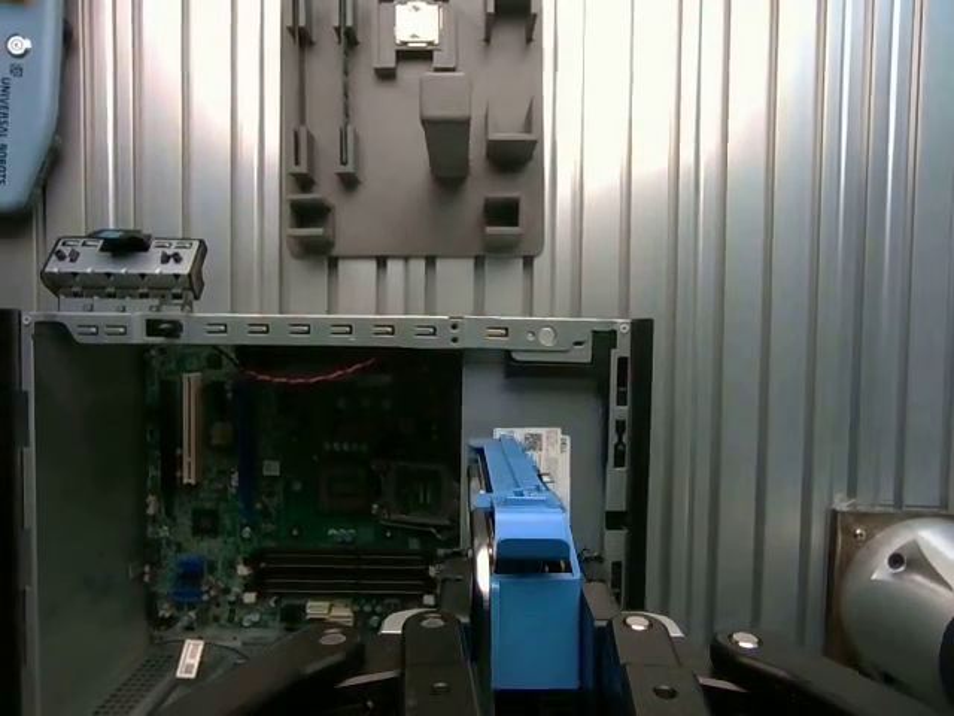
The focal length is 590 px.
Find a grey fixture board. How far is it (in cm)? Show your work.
Pixel: (398, 127)
Opposite edges: (285, 129), (541, 129)
Span in pixels = 541 − 285 = 256 px
Physical span ≈ 19.9 cm
Depth = focal length × physical span / span in pixels = 590 × 19.9 / 256 = 45.9 cm
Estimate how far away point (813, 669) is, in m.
0.097
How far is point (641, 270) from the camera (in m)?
0.479
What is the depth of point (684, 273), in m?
0.480
